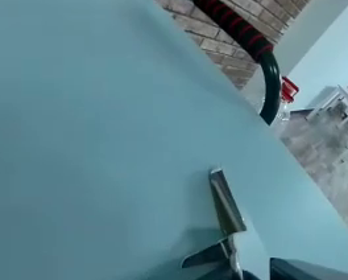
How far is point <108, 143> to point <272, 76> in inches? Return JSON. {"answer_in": 9.1}
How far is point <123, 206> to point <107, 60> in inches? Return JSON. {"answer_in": 6.6}
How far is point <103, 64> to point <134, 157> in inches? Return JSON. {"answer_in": 4.8}
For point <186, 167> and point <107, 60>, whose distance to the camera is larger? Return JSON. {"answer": "point <107, 60>"}
